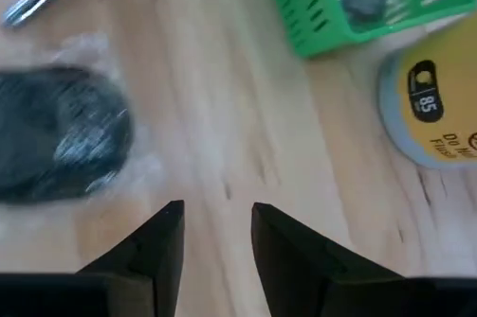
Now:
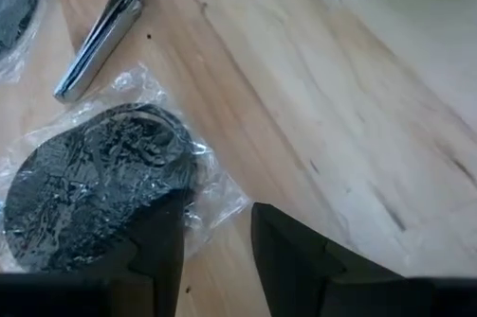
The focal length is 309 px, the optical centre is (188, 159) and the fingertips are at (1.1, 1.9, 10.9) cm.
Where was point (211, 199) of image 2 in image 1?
[138, 171]
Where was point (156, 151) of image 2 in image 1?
[104, 116]
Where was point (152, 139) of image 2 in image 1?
[101, 105]
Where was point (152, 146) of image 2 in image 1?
[100, 110]
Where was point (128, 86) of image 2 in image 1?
[86, 49]
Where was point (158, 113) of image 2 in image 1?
[109, 85]
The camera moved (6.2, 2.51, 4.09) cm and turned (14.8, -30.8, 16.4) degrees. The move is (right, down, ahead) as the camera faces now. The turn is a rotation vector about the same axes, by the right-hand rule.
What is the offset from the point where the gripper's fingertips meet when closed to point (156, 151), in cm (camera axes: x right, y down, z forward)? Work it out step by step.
In image 1: (104, 116)
Lens distortion: small
With the camera's turn undone = (104, 116) rotated by (-14.8, 30.8, -16.4) degrees = (276, 198)
Parallax in x = 276 − 156 = 120 px
Pixels from centre = 276 − 188 = 88 px
Depth = (focal length × move right − pixels from centre × move ahead) ÷ parallax = (309 × 6.2 − 88 × 4.09) ÷ 120 = (1915.8 − 359.92) ÷ 120 = 1555.88 ÷ 120 = 13.0 cm
Right of the camera = (x − centre x) × depth ÷ focal length = (156 − 188) × 13.0 ÷ 309 = -1.3 cm
Down from the camera = (y − centre y) × depth ÷ focal length = (151 − 159) × 13.0 ÷ 309 = -0.3 cm
From the fingertips = (right, down, depth) − fingertips = (-1.3, -0.3, 13.0) − (1.1, 1.9, 10.9) = (-2.4, -2.2, 2.1) cm
Would closing now pinch that exact spot? no
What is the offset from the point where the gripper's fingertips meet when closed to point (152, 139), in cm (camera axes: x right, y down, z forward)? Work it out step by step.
In image 1: (101, 105)
Lens distortion: small
With the camera's turn undone = (101, 105) rotated by (-14.8, 30.8, -16.4) degrees = (270, 189)
Parallax in x = 270 − 152 = 118 px
Pixels from centre = 270 − 188 = 82 px
Depth = (focal length × move right − pixels from centre × move ahead) ÷ parallax = (309 × 6.2 − 82 × 4.09) ÷ 118 = (1915.8 − 335.38) ÷ 118 = 1580.42 ÷ 118 = 13.4 cm
Right of the camera = (x − centre x) × depth ÷ focal length = (152 − 188) × 13.4 ÷ 309 = -1.6 cm
Down from the camera = (y − centre y) × depth ÷ focal length = (139 − 159) × 13.4 ÷ 309 = -0.9 cm
From the fingertips = (right, down, depth) − fingertips = (-1.6, -0.9, 13.4) − (1.1, 1.9, 10.9) = (-2.7, -2.8, 2.5) cm
Would closing now pinch that exact spot? no
